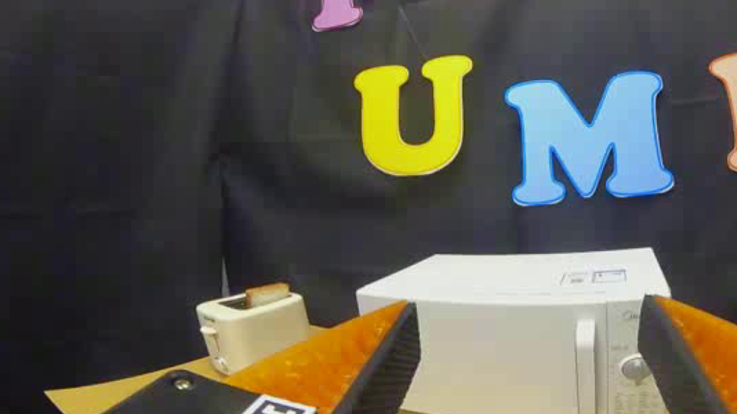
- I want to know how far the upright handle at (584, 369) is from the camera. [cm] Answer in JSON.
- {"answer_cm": 44.4}
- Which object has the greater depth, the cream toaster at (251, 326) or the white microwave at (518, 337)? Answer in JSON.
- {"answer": "cream toaster"}
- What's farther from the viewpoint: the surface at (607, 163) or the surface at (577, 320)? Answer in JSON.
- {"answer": "surface at (607, 163)"}
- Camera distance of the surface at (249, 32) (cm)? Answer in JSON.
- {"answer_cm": 131.8}
